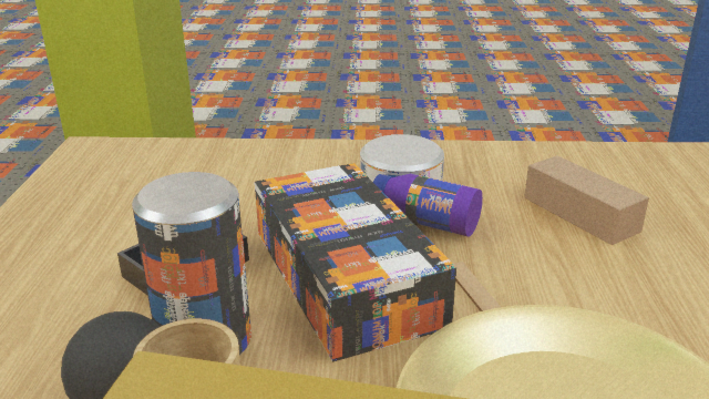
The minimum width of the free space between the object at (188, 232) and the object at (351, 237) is 4.3cm.
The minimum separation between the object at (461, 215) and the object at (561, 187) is 6.9cm.
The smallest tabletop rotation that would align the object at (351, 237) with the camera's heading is 23°.
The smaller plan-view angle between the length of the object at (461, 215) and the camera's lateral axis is 28°.
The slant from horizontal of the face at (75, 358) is 49°.
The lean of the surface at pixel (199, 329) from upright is 1°.
